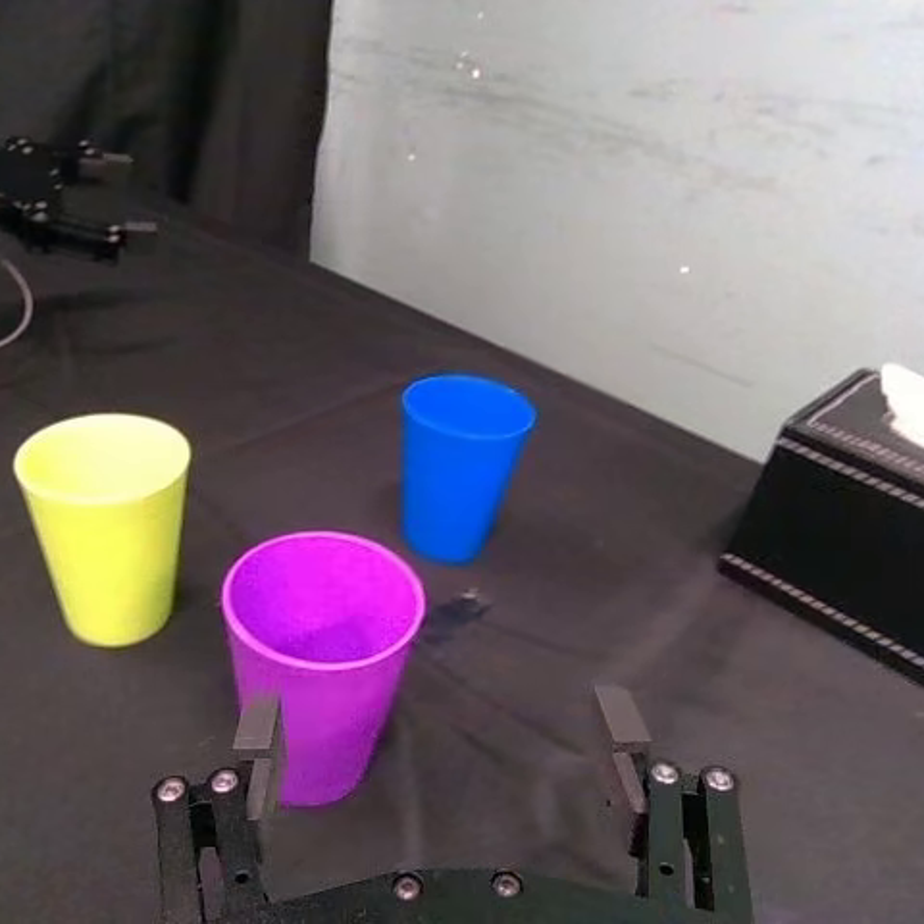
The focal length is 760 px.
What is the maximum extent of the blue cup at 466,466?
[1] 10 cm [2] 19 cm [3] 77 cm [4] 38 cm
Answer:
1
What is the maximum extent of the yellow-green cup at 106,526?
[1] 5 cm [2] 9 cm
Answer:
2
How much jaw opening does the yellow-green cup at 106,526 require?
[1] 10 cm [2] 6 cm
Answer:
2
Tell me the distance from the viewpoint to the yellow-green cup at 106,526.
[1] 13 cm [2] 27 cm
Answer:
2
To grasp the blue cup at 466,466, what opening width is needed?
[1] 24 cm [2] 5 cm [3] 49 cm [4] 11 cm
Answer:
2
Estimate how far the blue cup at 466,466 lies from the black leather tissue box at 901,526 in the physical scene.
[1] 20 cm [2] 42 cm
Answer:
1
